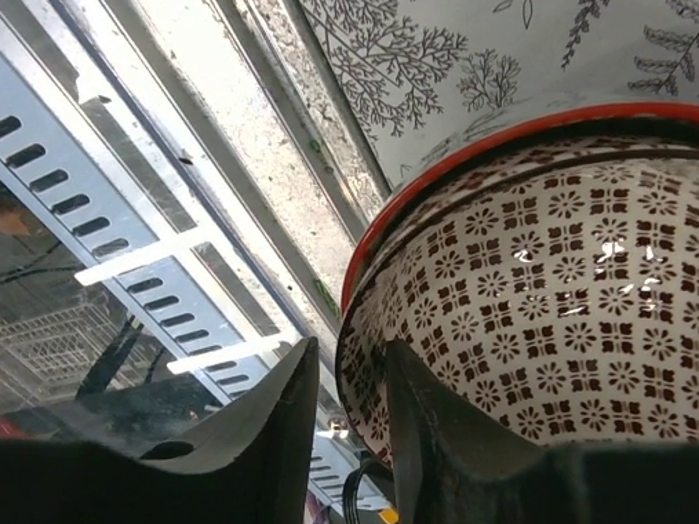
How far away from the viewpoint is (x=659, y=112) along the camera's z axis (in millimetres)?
98

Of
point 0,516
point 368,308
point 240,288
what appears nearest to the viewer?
point 0,516

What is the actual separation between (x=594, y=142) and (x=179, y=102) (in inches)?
4.94

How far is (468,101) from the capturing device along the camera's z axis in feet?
0.53

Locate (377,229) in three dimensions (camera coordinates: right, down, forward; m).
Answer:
(0.006, -0.007, 0.122)

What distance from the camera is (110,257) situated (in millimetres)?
218

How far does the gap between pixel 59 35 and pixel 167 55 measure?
3.2 cm

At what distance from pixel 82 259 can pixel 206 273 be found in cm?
5.2

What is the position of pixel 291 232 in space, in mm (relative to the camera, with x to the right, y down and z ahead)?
(-22, -11, 202)

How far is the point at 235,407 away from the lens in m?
0.09

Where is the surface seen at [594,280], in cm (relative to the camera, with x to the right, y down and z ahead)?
(7.4, 0.6, 16.1)

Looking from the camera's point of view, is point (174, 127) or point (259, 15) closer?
point (259, 15)

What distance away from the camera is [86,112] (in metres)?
0.18

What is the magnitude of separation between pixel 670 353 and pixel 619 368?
0.01 meters

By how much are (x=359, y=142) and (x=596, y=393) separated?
11.0 cm

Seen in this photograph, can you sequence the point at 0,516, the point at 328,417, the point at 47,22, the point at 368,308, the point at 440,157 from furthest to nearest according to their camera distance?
1. the point at 328,417
2. the point at 47,22
3. the point at 368,308
4. the point at 440,157
5. the point at 0,516

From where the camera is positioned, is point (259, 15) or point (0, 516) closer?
point (0, 516)

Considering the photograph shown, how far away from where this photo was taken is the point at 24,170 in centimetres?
19.5

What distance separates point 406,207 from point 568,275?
7.3cm

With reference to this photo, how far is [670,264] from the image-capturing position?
0.486 feet

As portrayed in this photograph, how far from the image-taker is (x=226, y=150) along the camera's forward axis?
18.2 centimetres

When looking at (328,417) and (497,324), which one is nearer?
(497,324)

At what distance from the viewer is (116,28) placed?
15.9 centimetres
